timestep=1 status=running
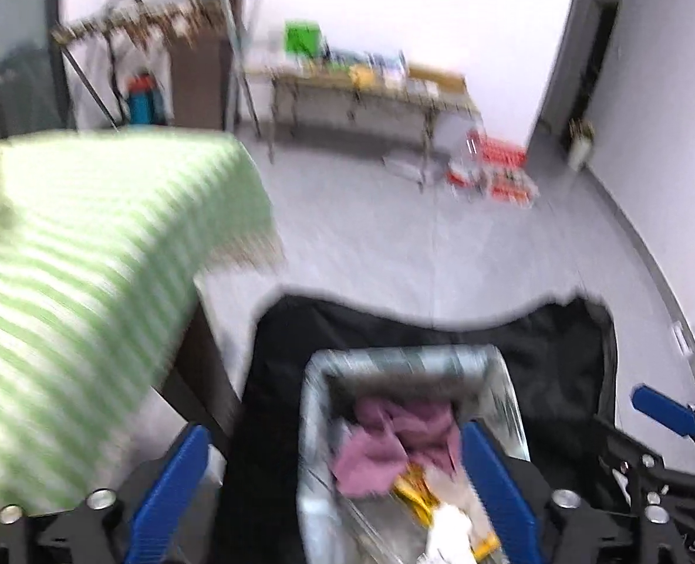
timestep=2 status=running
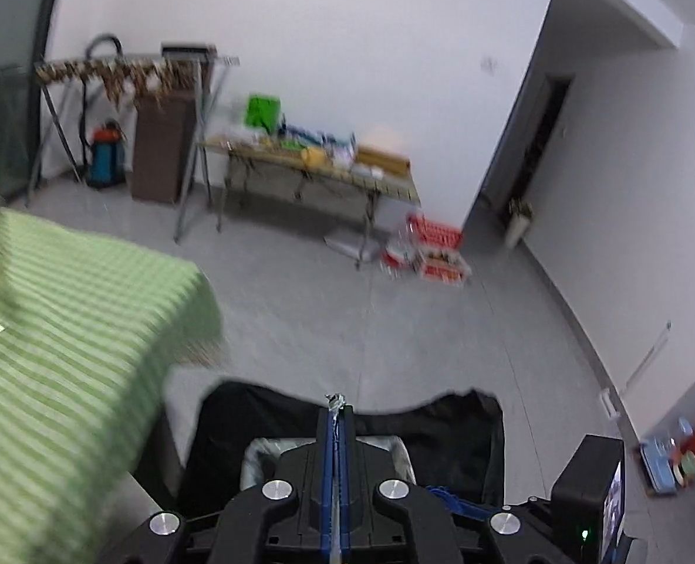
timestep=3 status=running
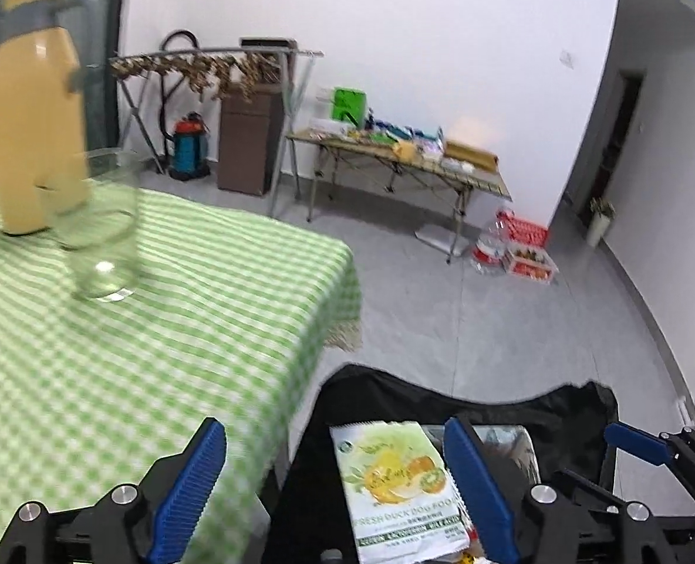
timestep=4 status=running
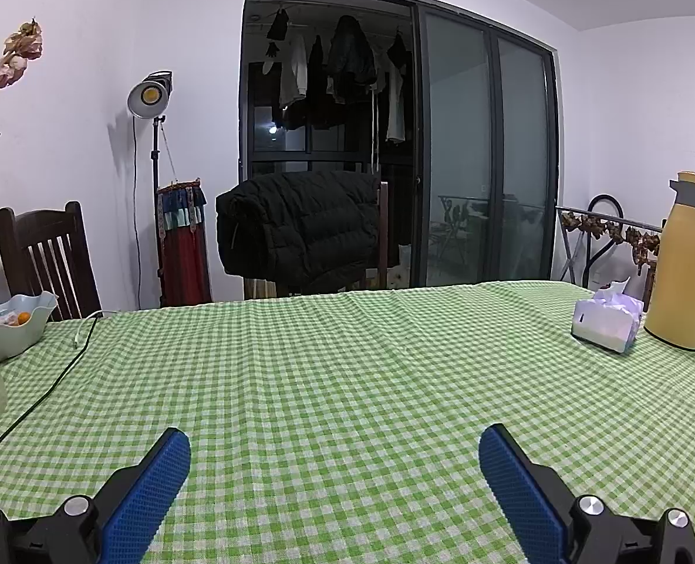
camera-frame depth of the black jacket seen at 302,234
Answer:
101.7 cm.
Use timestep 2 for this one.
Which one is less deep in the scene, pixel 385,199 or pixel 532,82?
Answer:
Pixel 385,199.
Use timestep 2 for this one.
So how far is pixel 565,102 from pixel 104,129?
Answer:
405.5 cm.
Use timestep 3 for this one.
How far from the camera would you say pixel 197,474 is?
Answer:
8.0 cm.
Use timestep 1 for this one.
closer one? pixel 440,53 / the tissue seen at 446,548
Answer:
The tissue seen at 446,548.
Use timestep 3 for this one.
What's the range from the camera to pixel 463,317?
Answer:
154.9 cm.
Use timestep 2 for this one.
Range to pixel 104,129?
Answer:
191.1 cm.
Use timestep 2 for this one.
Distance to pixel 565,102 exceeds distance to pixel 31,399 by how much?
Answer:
272.8 cm.
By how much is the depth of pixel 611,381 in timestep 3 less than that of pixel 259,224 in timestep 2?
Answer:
72.9 cm.
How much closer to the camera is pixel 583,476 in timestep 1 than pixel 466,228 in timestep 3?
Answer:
191.4 cm.
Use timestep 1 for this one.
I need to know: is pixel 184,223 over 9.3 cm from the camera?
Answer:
Yes.
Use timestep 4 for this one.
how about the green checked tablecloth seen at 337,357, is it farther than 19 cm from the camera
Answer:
Yes.
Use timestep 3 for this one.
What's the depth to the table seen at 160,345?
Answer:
21.8 cm.
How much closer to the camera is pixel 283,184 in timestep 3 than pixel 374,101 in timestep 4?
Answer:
58.5 cm.
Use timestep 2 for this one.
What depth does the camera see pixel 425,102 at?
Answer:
191.1 cm.
